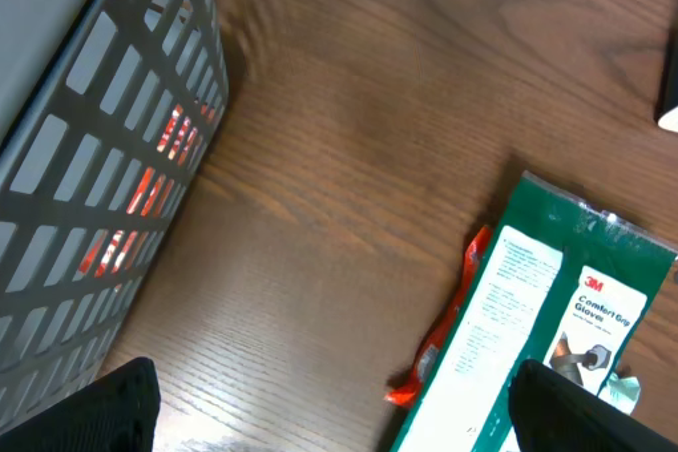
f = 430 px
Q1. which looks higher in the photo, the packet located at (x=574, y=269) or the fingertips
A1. The packet located at (x=574, y=269).

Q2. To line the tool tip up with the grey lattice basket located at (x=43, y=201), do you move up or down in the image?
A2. up

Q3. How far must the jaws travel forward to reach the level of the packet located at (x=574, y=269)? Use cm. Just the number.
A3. 21.3

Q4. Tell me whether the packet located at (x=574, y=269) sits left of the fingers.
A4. No.

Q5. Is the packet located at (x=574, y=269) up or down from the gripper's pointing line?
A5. down

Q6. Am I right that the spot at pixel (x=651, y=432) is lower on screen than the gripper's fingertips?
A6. Yes.

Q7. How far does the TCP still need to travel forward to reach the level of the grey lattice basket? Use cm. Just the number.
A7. 6.5

